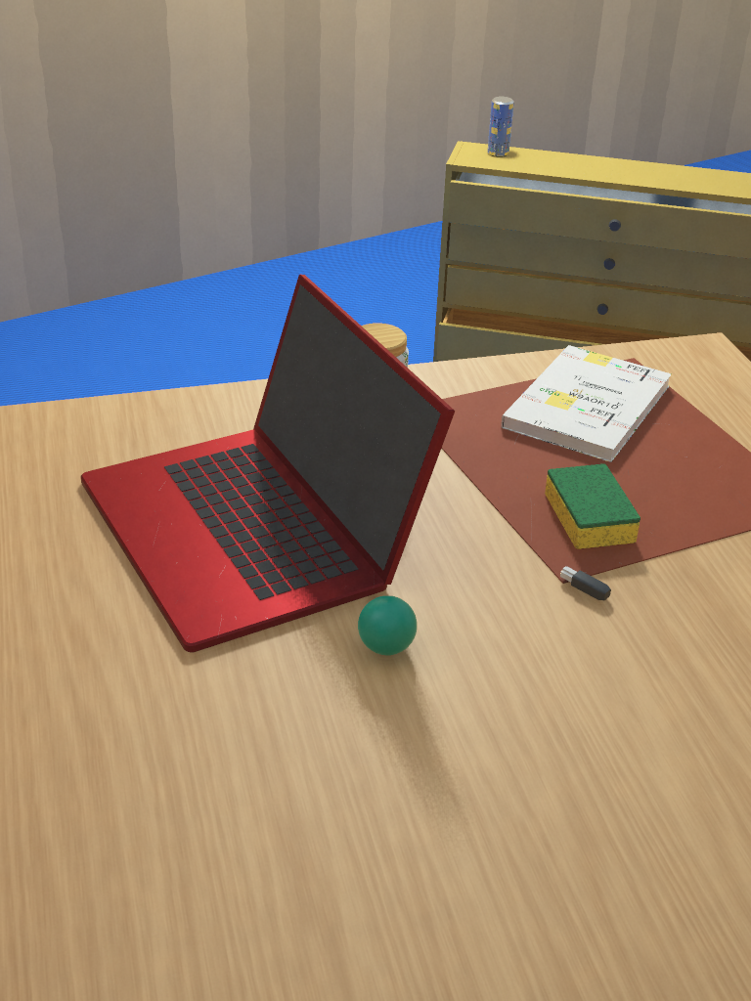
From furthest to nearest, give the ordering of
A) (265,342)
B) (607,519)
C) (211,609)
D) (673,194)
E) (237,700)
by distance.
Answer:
(265,342) > (673,194) > (607,519) > (211,609) > (237,700)

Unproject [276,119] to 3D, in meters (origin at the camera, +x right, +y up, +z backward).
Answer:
(-0.293, 1.125, -3.807)

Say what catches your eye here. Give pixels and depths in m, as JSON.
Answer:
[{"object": "sponge", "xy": [592, 506], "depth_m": 1.389}, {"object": "laptop", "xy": [284, 487], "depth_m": 1.441}]

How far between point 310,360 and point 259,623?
1.085 ft

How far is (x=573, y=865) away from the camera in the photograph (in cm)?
104.2

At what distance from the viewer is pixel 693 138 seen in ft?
15.74

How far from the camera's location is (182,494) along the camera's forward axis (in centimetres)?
142.5

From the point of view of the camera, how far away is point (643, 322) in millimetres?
3183

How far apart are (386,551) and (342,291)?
8.762 feet

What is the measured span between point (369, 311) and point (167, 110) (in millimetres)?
797

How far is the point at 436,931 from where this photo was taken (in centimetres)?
98.7

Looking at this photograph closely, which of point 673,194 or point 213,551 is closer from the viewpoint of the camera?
point 213,551

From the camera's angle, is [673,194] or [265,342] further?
[265,342]

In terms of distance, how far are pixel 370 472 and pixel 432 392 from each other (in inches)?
4.98

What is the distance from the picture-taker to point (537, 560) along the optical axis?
1.37m

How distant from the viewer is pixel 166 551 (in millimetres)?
1340

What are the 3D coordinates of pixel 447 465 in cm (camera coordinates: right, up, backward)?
(8.4, 4.1, -151.0)

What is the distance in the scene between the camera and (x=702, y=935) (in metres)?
0.99
